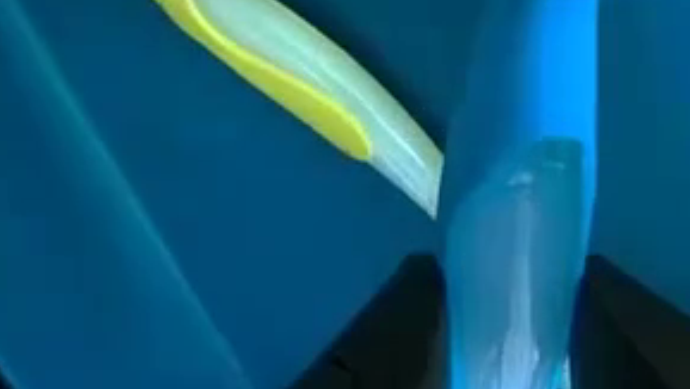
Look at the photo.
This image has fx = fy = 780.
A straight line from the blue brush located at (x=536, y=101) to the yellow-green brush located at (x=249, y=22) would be 12.1 cm long.
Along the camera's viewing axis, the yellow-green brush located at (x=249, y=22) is 19.3 cm out.
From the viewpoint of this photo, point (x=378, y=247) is 24.7 cm away.
